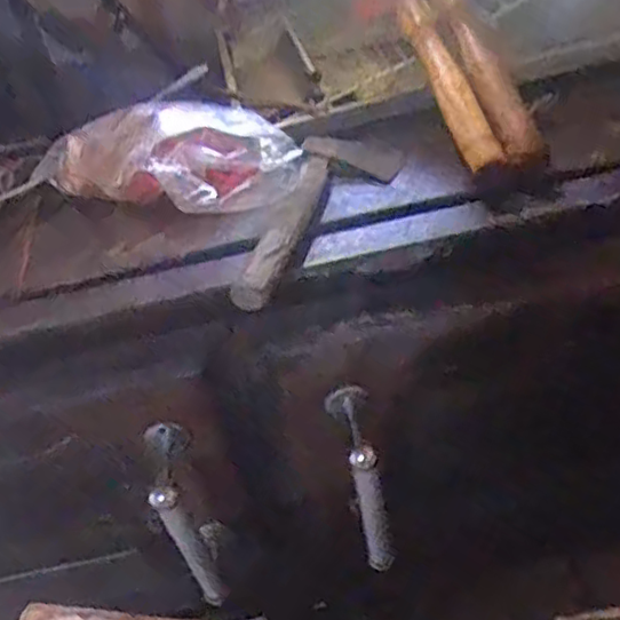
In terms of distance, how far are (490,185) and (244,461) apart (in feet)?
1.251

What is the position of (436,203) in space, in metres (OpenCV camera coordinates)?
(0.112, -0.094, 0.655)

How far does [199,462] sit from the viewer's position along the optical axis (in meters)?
0.761

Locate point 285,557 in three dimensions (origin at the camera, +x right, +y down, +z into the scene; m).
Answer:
(-0.030, 0.299, 0.869)

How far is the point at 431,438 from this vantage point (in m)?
0.807

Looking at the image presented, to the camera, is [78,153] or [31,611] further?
[78,153]

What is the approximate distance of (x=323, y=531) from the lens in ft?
2.866

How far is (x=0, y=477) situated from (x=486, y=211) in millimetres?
558

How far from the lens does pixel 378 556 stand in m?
0.778

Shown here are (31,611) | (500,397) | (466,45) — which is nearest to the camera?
(31,611)

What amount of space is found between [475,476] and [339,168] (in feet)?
1.302

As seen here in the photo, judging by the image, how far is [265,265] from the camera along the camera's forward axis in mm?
603

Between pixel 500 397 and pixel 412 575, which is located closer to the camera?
pixel 500 397

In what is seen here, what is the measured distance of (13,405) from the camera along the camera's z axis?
0.698 meters

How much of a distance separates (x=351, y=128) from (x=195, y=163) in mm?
197

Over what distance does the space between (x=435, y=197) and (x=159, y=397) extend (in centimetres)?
32.1

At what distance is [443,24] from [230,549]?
607mm

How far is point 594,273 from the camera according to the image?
2.374 feet

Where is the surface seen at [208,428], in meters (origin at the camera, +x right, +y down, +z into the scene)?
(-0.103, 0.121, 0.742)

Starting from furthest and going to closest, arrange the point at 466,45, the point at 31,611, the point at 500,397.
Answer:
the point at 500,397
the point at 466,45
the point at 31,611

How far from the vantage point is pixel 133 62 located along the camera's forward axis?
95.9cm

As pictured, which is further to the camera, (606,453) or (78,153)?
(606,453)

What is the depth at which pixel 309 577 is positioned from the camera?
0.886 m
